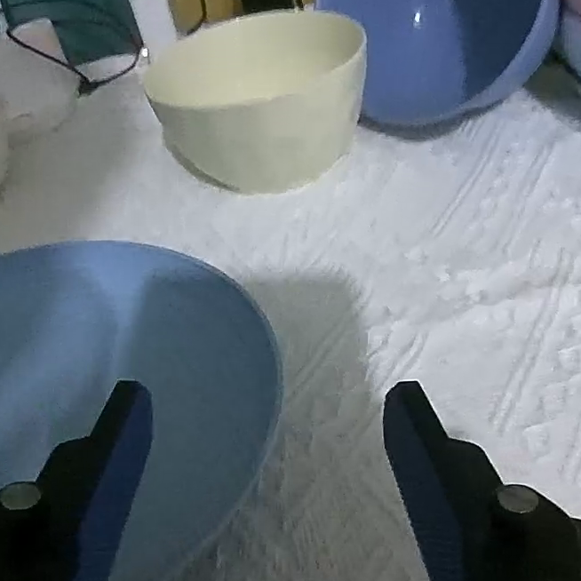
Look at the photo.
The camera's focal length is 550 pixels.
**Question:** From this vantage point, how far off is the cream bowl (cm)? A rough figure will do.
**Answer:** Seen from the camera, the cream bowl lies at a depth of 23 centimetres.

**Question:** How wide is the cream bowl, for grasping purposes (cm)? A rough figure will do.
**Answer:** The span of the cream bowl from edge to edge is 10 centimetres.

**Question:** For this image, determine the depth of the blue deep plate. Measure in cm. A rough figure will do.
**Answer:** The depth of the blue deep plate is 22 centimetres.

